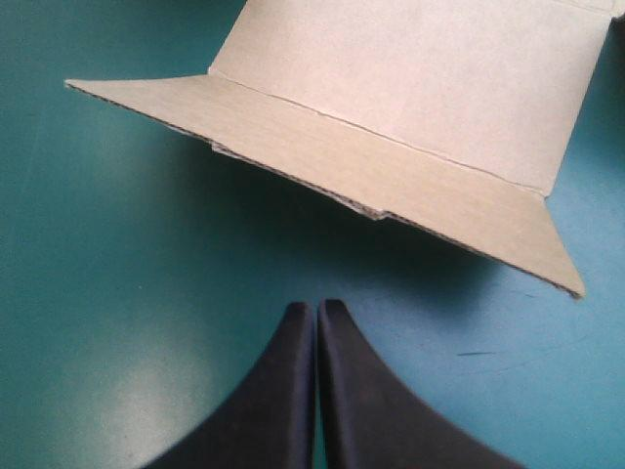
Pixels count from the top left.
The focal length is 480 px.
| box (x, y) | (410, 88) |
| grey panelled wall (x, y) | not in view |
